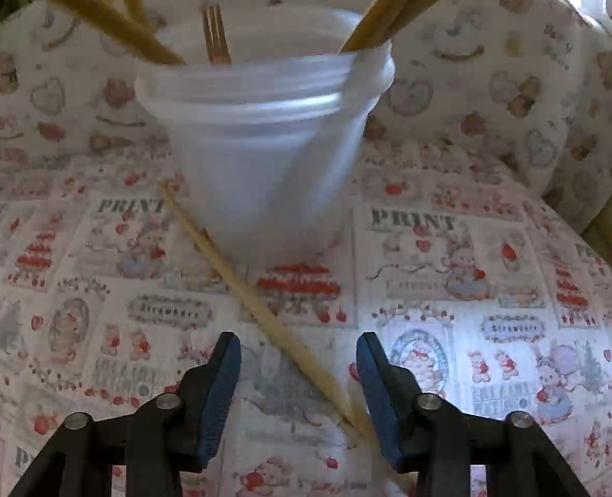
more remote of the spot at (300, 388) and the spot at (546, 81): The spot at (546, 81)
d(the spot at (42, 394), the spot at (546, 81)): 0.375 m
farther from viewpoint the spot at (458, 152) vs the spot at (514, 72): The spot at (458, 152)
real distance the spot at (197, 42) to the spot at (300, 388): 0.155 m
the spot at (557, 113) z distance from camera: 0.171 m
